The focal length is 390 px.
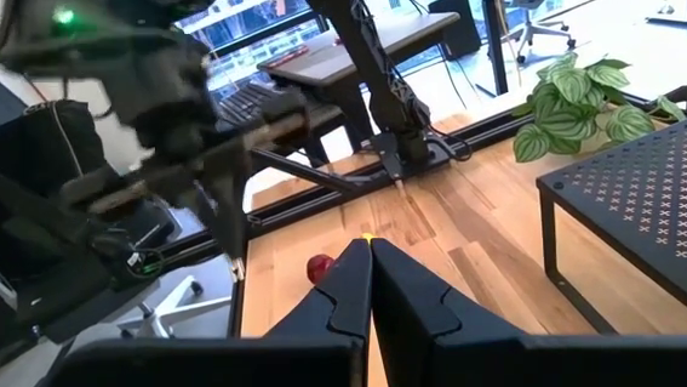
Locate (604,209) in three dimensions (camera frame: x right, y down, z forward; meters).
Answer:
(0.226, 0.014, 0.343)

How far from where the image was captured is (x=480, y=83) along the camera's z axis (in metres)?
3.11

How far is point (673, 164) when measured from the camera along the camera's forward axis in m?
0.35

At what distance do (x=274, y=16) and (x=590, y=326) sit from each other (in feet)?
11.84

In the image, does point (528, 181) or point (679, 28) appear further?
point (679, 28)

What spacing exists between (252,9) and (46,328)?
2923 millimetres

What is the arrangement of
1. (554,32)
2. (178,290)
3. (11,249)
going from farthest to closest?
(554,32)
(178,290)
(11,249)

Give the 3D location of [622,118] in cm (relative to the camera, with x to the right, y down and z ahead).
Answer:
(38.6, -10.4, 54.3)

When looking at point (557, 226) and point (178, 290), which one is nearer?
point (557, 226)

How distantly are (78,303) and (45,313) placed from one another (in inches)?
3.96

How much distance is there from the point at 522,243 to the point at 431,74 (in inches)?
124.08

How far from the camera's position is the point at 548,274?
46.8 cm

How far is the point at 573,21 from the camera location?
350.8 centimetres

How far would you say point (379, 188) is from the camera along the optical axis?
2.491ft

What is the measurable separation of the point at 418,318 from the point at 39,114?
2028 millimetres

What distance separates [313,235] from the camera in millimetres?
705

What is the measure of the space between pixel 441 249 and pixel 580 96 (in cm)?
29.7

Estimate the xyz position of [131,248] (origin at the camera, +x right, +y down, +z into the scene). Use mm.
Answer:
(-427, 109, 780)

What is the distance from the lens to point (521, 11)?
3.38 meters

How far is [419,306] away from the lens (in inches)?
2.67

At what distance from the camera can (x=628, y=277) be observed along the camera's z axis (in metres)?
0.43

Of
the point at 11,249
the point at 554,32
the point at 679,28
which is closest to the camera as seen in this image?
the point at 11,249

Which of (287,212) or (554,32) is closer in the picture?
(287,212)
